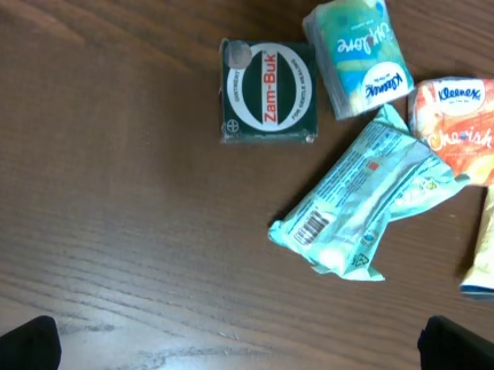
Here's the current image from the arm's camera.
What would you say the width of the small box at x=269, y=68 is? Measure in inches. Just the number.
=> 2.4
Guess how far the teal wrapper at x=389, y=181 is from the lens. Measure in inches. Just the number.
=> 9.5
